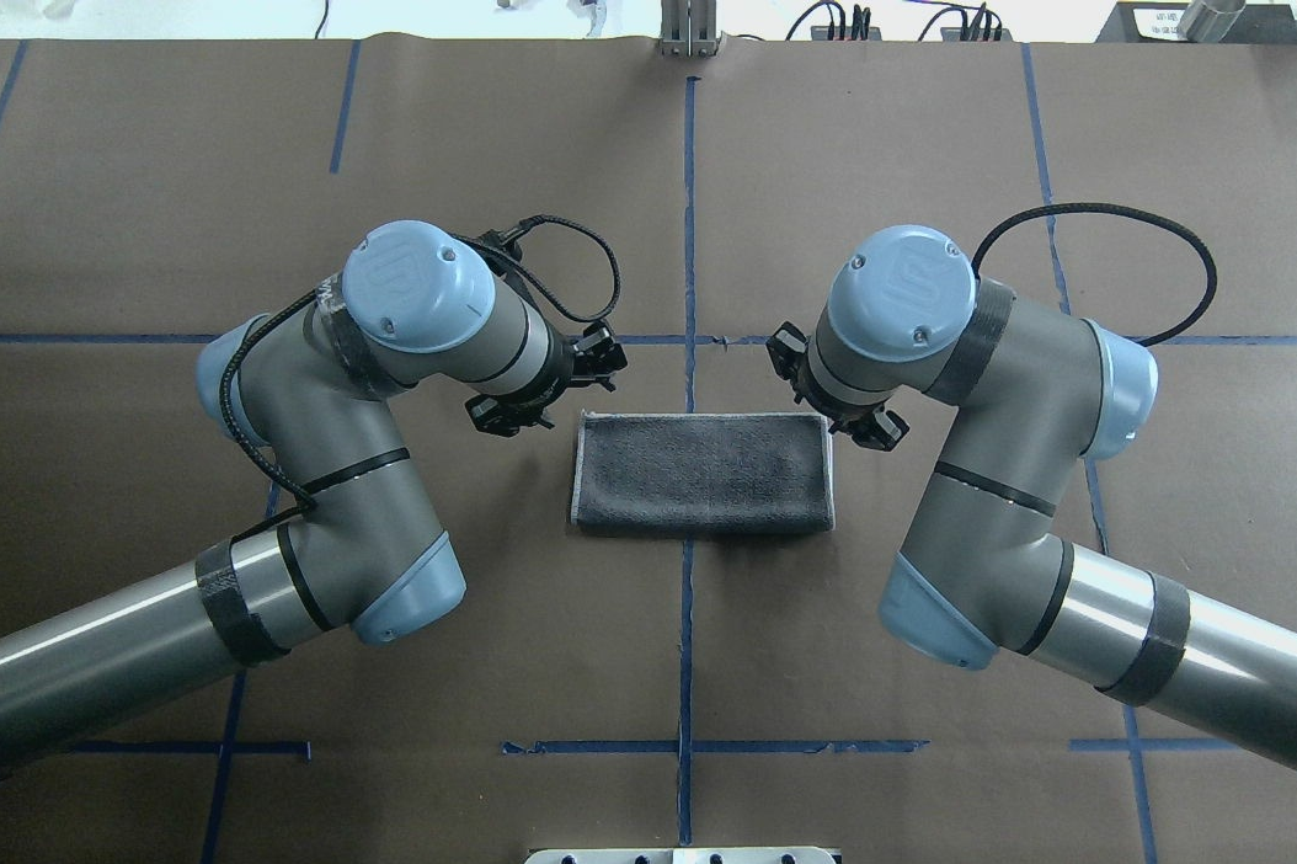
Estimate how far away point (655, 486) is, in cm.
83.1
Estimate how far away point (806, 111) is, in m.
1.001
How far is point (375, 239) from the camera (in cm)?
50.2
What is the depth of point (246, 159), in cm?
97.5
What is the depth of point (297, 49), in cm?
103.1
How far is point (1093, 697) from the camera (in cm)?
77.4
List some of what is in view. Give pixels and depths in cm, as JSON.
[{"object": "pink towel grey back", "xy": [661, 473], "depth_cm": 83.6}, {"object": "aluminium frame post", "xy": [688, 27], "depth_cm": 99.2}]
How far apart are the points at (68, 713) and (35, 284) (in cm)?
63.4
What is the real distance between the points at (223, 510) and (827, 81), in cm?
80.5
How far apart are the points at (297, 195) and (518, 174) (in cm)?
24.4
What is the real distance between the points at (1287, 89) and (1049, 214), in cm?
36.0
